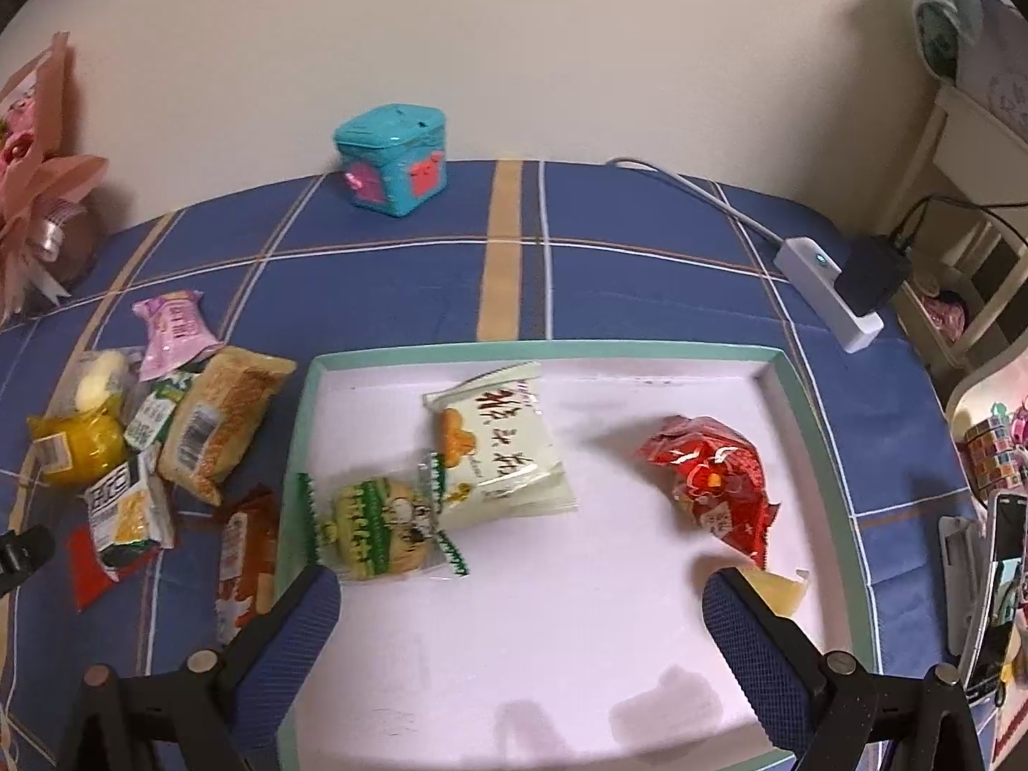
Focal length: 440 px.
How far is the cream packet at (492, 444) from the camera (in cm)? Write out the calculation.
Actual span ≈ 5.6 cm
Edges: (441, 453), (551, 436)
Span in pixels = √((551 − 441)² + (453 − 436)²) = 111 px
Depth = focal length × actual span / span in pixels = 440 × 5.6 / 111 = 22.2 cm
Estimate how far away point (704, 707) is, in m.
0.177
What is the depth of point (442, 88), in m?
0.326
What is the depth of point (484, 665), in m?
0.186
